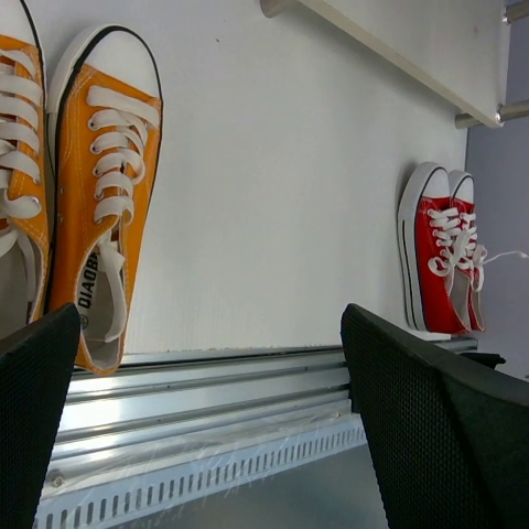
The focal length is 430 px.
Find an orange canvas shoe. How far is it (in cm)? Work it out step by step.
Location: (104, 109)
Edges: (104, 28), (104, 373)
Span in pixels = 373 - 28 = 345 px
Physical span: about 23.6 cm
Distance = focal length * physical span / span in pixels = 430 * 23.6 / 345 = 29.4 cm
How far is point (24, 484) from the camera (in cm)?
10.7
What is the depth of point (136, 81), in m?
0.310
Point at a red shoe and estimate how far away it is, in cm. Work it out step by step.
Location: (436, 287)
Edges: (423, 164), (442, 332)
Span in pixels = sqrt((442 - 423)^2 + (332 - 164)^2) = 169 px
Physical span: about 24.6 cm
Distance = focal length * physical span / span in pixels = 430 * 24.6 / 169 = 62.6 cm
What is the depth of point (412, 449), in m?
0.099
